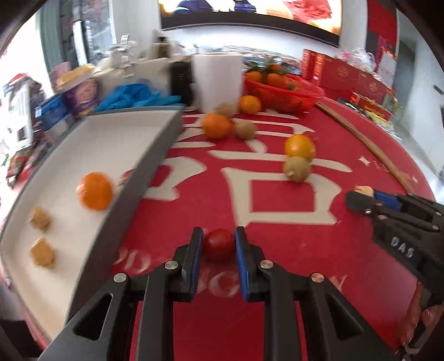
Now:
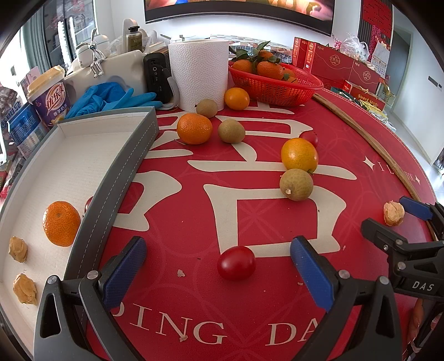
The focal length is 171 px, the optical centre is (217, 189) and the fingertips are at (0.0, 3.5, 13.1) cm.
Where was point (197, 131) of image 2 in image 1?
[218, 127]
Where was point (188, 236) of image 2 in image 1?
[210, 205]
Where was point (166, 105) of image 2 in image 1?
[189, 107]
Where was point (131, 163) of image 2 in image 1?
[162, 148]
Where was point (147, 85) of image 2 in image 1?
[172, 88]
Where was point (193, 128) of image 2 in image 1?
[214, 125]
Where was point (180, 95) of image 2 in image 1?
[201, 99]
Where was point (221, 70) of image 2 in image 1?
[237, 80]
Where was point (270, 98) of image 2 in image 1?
[278, 105]
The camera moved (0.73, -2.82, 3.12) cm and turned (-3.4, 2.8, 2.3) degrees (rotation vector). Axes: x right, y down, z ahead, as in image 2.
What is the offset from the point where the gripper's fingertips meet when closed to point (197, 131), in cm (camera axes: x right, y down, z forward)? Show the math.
Same point in image 1: (218, 127)
Lens distortion: small
Corrected for the turn = (218, 127) rotated by (3.4, -2.8, -2.3) degrees = (207, 115)
Shift in y = 115 − 131 = -16 px
Pixels from centre = 115 − 189 = -74 px
Depth = (focal length × move down − pixels from centre × move ahead) ÷ shift = (171 × (-2.82) − (-74) × 3.12) ÷ (-16) = (-482.22 − (-230.88)) ÷ (-16) = -251.34 ÷ (-16) = 15.7 cm
Right of the camera ≈ -2.0 cm
Down from the camera ≈ -5.6 cm
Offset = (right, down, depth) − fingertips = (-2.0, -5.6, 15.7) − (0.0, 3.5, 13.1) = (-2.0, -9.1, 2.6) cm
Between the fingers? no
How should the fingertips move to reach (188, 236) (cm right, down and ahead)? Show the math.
Same point in image 1: (210, 205)
Lens distortion: small
Corrected for the turn = (210, 205) rotated by (3.4, -2.8, -2.3) degrees = (202, 195)
Shift in y = 195 − 236 = -41 px
Pixels from centre = 195 − 189 = 6 px
Depth = (focal length × move down − pixels from centre × move ahead) ÷ shift = (171 × (-2.82) − 6 × 3.12) ÷ (-41) = (-482.22 − 18.72) ÷ (-41) = -500.94 ÷ (-41) = 12.2 cm
Right of the camera ≈ -2.1 cm
Down from the camera ≈ 3.5 cm
Offset = (right, down, depth) − fingertips = (-2.1, 3.5, 12.2) − (0.0, 3.5, 13.1) = (-2.1, 0.0, -0.9) cm
Between the fingers? maybe
